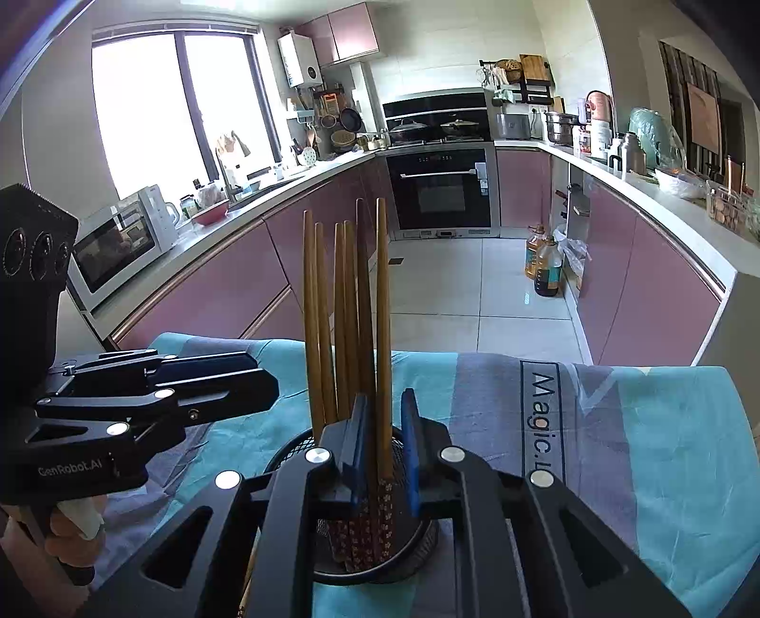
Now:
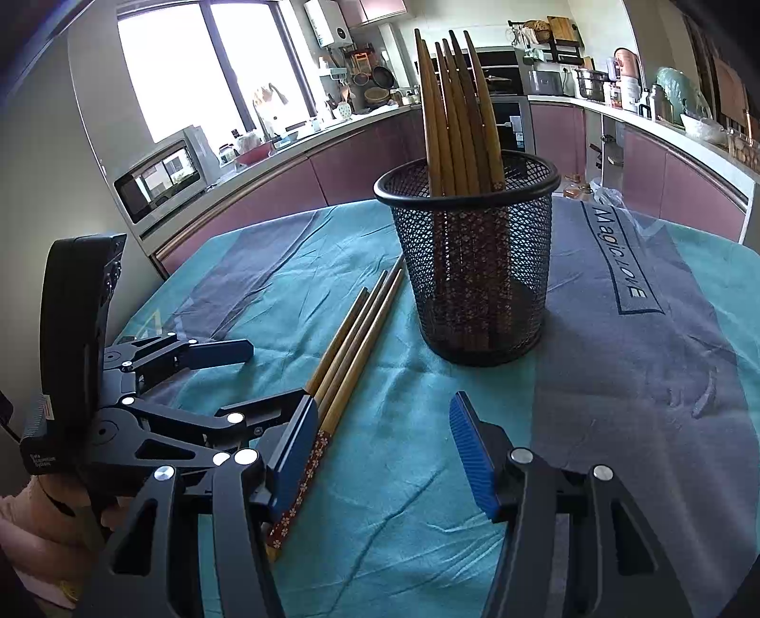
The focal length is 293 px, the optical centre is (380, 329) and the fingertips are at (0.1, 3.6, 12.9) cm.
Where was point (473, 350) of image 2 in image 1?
[355, 567]
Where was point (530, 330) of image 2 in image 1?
[416, 550]
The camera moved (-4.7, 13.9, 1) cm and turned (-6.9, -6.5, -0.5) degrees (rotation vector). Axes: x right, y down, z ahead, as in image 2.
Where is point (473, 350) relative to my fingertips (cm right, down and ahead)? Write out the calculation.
In image 1: (355, 567)
Lens distortion: too large to triangulate
Depth ≈ 15.5 cm
Right of the camera ≈ 5.1 cm
Down from the camera ≈ 1.1 cm
Offset = (right, down, depth) − fingertips = (5.1, 1.1, 15.5) − (0.1, 3.6, 12.9) = (5.0, -2.5, 2.6) cm
Between the fingers? no
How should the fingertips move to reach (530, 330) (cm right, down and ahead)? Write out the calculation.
In image 1: (416, 550)
Lens distortion: too large to triangulate
Depth ≈ 14.8 cm
Right of the camera ≈ 8.3 cm
Down from the camera ≈ 0.1 cm
Offset = (right, down, depth) − fingertips = (8.3, 0.1, 14.8) − (0.1, 3.6, 12.9) = (8.2, -3.5, 1.9) cm
Between the fingers? no
